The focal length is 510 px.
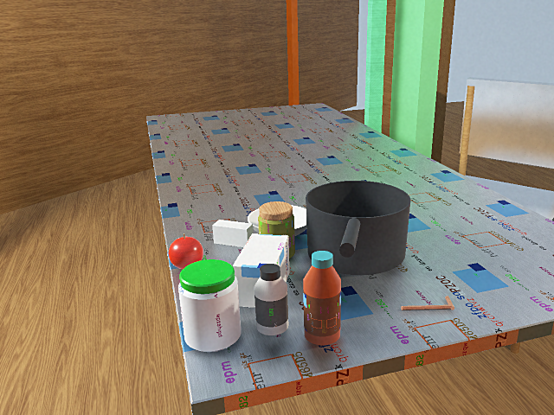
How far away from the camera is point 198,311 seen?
2.323 ft

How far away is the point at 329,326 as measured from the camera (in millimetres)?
731

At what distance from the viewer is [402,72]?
6.965 ft

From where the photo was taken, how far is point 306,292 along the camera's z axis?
0.723 metres

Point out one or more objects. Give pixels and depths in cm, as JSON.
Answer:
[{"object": "jar", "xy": [209, 305], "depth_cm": 70.4}, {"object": "block", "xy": [232, 233], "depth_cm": 104.5}, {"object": "bottle", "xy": [271, 301], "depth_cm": 74.7}]

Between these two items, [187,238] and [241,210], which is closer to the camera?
[187,238]

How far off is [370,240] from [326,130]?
1121 mm

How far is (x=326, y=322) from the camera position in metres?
0.728

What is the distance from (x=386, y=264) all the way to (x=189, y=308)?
0.389 metres

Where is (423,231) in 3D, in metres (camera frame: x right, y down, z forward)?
(0.317, 0.052, 1.090)

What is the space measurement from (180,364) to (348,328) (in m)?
1.110

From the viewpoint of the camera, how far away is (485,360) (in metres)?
1.678

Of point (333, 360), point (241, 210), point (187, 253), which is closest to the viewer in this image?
point (333, 360)

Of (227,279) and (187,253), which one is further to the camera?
(187,253)

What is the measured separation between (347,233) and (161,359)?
3.973ft

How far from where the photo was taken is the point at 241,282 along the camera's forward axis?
827mm

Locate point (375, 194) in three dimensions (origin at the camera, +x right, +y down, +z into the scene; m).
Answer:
(0.205, -0.026, 1.058)

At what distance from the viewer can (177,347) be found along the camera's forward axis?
1821 mm
